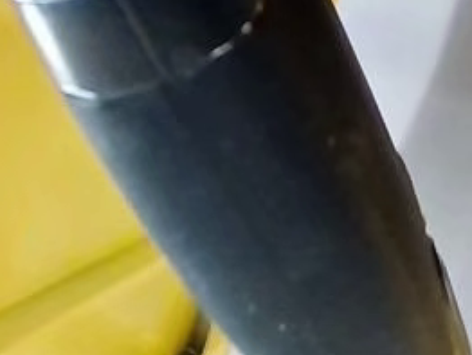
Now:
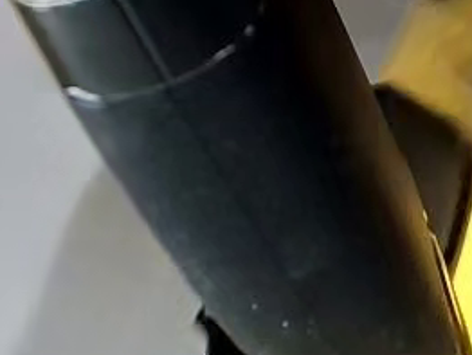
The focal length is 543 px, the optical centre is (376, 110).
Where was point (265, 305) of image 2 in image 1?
on the gripper
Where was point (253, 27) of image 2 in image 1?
on the gripper
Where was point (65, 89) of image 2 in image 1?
on the gripper
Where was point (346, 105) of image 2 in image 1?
on the gripper
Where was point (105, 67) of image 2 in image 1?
on the gripper
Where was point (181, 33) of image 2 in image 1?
on the gripper
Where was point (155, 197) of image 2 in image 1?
on the gripper
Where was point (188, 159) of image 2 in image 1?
on the gripper
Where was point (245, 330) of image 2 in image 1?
on the gripper
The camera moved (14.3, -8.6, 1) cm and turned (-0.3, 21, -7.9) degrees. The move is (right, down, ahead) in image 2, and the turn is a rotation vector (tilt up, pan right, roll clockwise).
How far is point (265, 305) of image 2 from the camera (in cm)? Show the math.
In image 1: it moves with the camera, so can't triangulate
Depth: about 6.8 cm
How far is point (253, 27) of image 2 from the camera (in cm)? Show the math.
In image 1: it moves with the camera, so can't triangulate
Depth: about 5.5 cm
